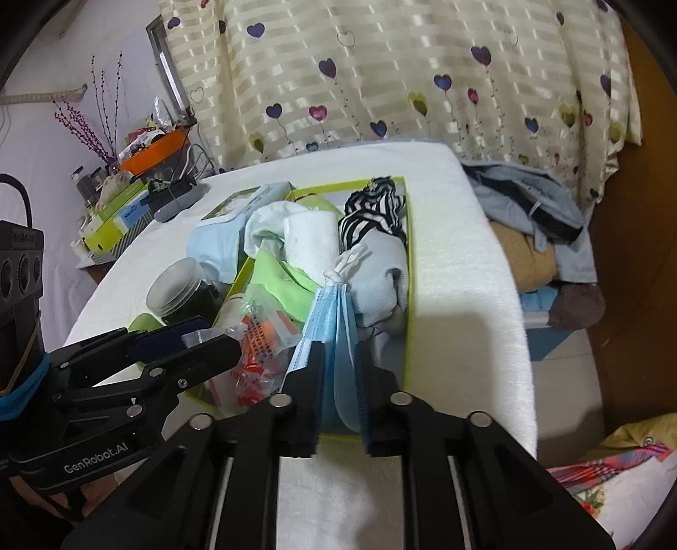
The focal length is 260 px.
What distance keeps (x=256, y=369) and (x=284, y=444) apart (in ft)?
0.246

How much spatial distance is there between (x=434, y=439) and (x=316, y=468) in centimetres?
11.2

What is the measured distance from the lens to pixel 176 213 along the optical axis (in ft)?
1.734

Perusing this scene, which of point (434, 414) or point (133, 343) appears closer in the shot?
point (434, 414)

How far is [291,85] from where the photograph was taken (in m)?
0.558

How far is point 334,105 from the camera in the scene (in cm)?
61.4

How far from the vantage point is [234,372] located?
0.459 feet

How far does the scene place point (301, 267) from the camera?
0.196 meters

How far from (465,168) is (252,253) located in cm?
58.9

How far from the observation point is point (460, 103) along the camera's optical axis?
504 millimetres

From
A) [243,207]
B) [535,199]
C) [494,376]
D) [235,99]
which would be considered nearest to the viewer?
[494,376]

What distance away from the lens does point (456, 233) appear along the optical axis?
250mm

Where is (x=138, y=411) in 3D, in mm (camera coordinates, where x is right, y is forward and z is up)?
(-71, 65, -46)

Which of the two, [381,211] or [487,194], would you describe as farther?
[487,194]

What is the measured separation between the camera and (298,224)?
21.4 centimetres

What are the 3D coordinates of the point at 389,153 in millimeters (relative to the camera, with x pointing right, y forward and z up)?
(98, 439, 244)

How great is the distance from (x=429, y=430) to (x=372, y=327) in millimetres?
103

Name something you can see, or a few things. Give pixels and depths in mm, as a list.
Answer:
- blue masks [334,339]: 139 mm
